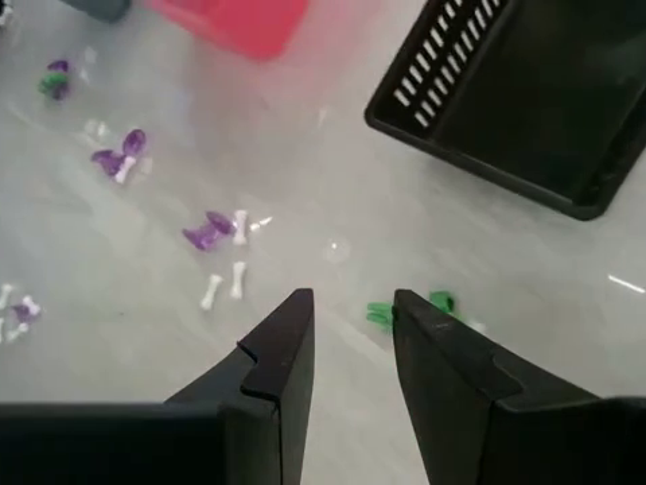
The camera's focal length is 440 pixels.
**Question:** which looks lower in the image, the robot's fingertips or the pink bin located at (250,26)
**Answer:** The robot's fingertips.

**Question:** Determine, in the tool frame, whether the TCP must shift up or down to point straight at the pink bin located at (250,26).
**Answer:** Up.

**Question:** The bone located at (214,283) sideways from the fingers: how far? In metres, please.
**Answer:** Left 0.085 metres.

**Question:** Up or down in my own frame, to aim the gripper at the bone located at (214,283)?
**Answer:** Down.

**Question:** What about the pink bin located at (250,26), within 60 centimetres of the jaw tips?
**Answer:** Yes.

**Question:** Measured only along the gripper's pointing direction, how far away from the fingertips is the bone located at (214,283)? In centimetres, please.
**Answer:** 17.8 centimetres.

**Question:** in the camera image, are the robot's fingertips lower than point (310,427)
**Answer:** No.

